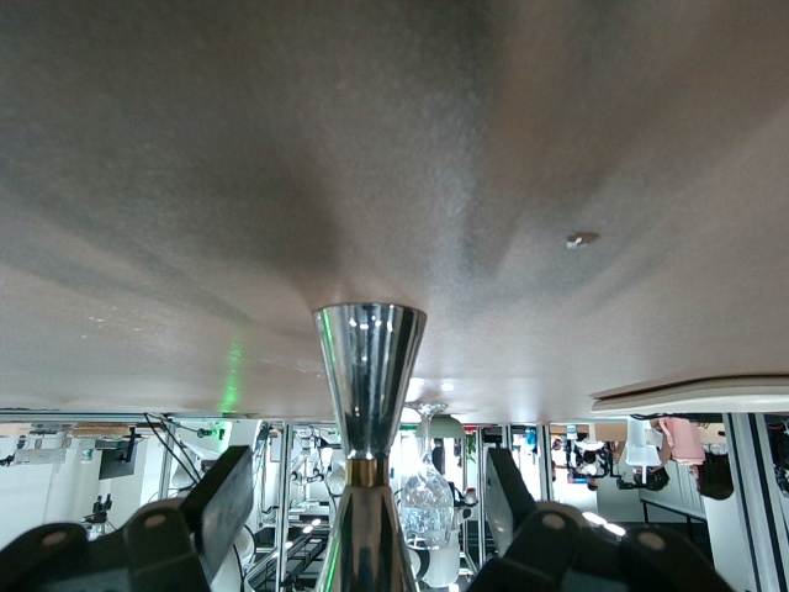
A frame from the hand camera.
- How far is the steel jigger at (369, 365) displaced vertically from the end effector's aim, in the end effector frame in millimetres? Just the number. Positive means up.
= 41
